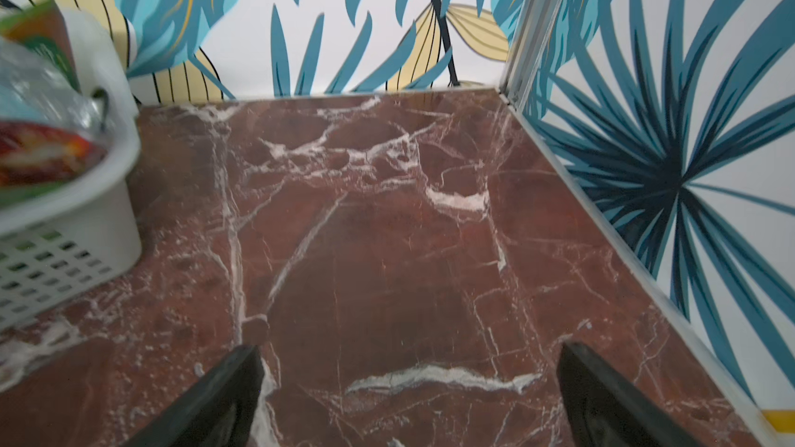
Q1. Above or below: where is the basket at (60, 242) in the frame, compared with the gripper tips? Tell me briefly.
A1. The basket at (60, 242) appears above the gripper tips in the frame.

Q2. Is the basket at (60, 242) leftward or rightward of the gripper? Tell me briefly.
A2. Left, as far as I can tell.

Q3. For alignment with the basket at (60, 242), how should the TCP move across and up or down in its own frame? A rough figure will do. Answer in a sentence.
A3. Move the gripper 0.20 m to the left and 0.02 m down.

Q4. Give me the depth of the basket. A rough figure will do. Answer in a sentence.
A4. It's roughly 0.18 m from the lens.

